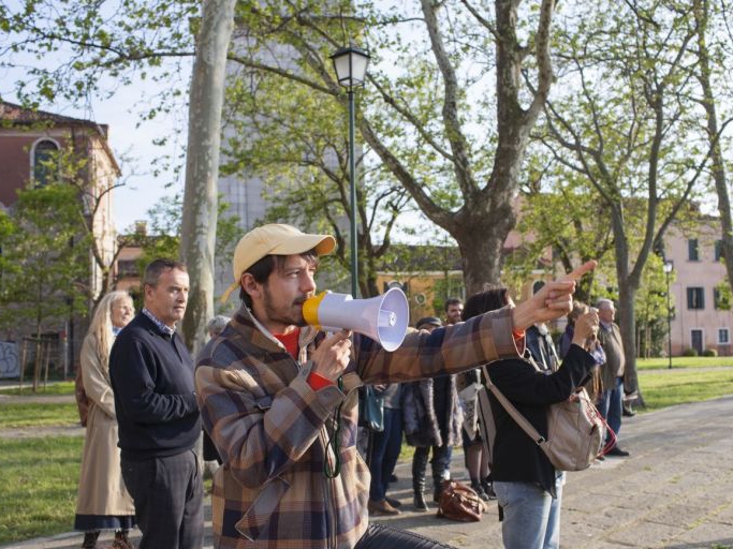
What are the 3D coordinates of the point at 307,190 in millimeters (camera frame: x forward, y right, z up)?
(27662, -2115, 3018)

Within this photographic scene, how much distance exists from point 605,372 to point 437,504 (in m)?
3.88

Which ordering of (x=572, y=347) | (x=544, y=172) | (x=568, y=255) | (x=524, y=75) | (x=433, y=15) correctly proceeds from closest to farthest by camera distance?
1. (x=572, y=347)
2. (x=433, y=15)
3. (x=524, y=75)
4. (x=544, y=172)
5. (x=568, y=255)

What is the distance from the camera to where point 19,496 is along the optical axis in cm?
877

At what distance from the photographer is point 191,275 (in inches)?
356

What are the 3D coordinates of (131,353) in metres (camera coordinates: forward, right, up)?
(4.45, -1.36, -0.46)

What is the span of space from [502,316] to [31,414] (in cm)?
1900

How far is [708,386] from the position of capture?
24162 mm

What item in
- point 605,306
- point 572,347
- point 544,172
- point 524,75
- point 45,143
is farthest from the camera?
point 45,143

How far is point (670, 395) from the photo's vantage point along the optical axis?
69.1 feet

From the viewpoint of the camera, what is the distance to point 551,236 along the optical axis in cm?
3011

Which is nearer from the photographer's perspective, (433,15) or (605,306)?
(605,306)

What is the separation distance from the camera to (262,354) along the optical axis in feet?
8.48

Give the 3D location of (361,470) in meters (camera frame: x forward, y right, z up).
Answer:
(2.73, -0.02, -0.69)

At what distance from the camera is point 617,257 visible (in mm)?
21159

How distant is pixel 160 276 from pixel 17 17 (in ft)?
27.7

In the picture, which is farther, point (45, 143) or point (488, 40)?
point (45, 143)

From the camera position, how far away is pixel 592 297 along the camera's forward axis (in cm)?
4663

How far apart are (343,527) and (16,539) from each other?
5621 mm

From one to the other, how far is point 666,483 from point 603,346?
242cm

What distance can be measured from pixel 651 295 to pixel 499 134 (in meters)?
46.4

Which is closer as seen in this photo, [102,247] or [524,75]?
[524,75]

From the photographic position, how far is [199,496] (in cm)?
462
